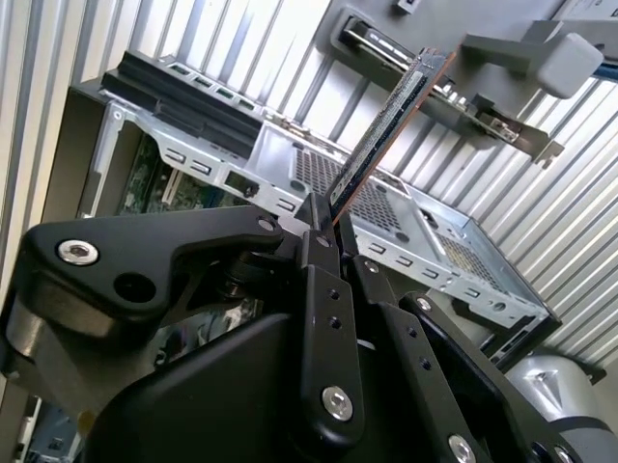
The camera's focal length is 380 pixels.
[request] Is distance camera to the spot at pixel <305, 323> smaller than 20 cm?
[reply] Yes
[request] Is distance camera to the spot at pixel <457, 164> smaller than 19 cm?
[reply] No
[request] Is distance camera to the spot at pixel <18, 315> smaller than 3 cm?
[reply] No
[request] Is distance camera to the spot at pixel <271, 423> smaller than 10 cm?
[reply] Yes
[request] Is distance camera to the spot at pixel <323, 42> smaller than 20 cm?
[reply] No
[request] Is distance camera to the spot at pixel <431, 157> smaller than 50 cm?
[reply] Yes
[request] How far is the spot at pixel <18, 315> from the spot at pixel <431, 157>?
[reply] Around 38.3 cm, point to point.
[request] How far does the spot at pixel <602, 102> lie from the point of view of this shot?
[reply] Maybe 37.1 cm.
